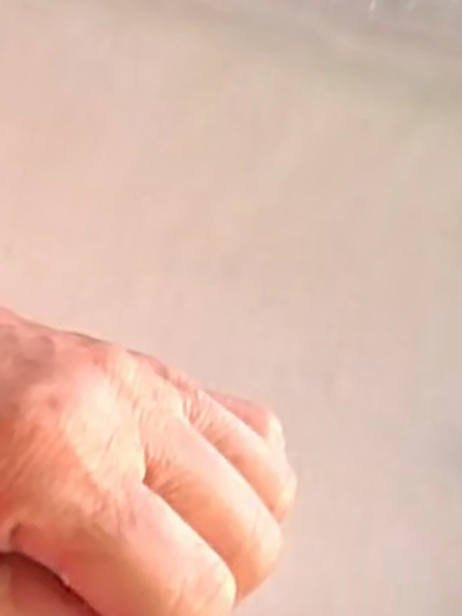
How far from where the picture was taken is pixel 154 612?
21.6cm

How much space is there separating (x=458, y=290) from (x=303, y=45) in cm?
10.3

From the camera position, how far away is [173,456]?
0.786ft

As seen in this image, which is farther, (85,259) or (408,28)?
(408,28)

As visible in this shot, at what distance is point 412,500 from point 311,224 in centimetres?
9.2

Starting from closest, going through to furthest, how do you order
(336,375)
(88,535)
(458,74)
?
1. (88,535)
2. (336,375)
3. (458,74)

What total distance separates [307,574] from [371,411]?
0.052m

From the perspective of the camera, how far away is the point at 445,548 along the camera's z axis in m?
0.306

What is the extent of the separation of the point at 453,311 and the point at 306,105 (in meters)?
0.087

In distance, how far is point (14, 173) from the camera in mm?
328

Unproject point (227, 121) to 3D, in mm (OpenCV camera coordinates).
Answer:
(-1, -64, 344)

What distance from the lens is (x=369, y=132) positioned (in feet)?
1.148

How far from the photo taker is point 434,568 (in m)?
0.303

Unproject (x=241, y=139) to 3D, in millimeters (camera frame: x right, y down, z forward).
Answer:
(4, -57, 342)

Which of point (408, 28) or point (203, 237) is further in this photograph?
point (408, 28)

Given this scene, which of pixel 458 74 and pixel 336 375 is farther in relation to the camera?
pixel 458 74

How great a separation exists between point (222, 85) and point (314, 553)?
6.19 inches

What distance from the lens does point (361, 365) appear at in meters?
0.323

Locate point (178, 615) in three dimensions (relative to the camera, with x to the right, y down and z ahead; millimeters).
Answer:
(-11, 63, 217)

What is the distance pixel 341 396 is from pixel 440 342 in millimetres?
38

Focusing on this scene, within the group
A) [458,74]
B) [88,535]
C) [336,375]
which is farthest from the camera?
[458,74]

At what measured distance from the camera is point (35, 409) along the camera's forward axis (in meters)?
0.223

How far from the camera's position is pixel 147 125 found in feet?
1.117
